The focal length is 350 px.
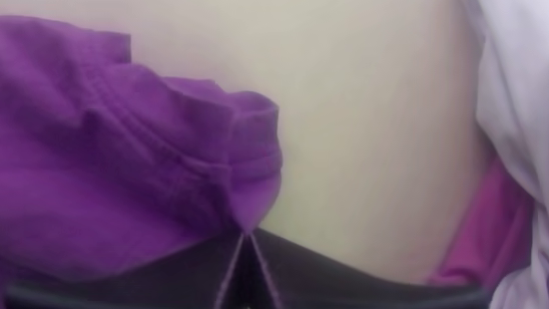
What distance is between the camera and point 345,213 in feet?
0.486

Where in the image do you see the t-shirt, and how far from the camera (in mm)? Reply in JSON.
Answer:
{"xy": [27, 145], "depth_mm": 140}

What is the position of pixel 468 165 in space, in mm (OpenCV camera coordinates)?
(94, 6, 148)

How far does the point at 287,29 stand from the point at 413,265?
0.410ft

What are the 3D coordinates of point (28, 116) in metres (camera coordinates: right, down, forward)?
(-0.121, -0.018, 0.138)

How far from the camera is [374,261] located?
0.146m

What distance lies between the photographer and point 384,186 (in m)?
0.148

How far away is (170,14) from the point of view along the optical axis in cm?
15.7

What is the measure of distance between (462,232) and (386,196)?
1.65 inches

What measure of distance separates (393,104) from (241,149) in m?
0.072

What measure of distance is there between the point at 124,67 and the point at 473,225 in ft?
0.567

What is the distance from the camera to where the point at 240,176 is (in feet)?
0.446

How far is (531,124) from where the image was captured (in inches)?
4.20

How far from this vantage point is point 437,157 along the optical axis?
0.149 m

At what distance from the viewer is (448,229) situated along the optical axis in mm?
145
